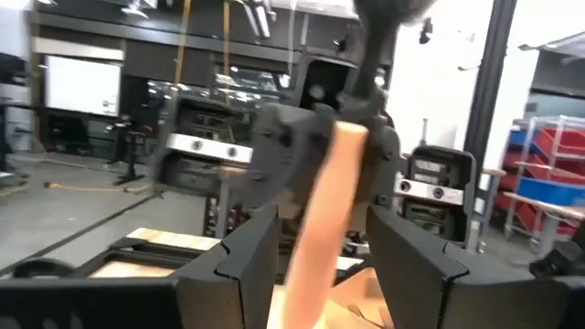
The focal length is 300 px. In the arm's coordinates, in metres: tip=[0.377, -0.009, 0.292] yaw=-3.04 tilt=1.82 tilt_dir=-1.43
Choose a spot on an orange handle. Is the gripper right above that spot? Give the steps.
Orange handle: pixel (320, 210)
Where the gripper would land: (322, 218)
Error right in the image ≈ -0.001 m
Error up in the image ≈ 0.000 m
Image right, in the arm's axes = (cos(yaw), sin(yaw)) = (cos(-3.04), sin(-3.04)) = (-0.995, -0.101)
Image up, in the arm's axes = (-sin(yaw), cos(yaw)) = (0.101, -0.995)
Move = error right × image right + error up × image up = -0.001 × (-0.995, -0.101) + 0.000 × (0.101, -0.995) = (0.001, 0.000) m
New position = tip + move = (0.377, -0.009) + (0.001, 0.000) = (0.378, -0.009) m
Length of the move = √(0.001² + 0.000²) = 0.001 m
Lined up (within 0.02 m)? 0.001 < 0.02, so yes
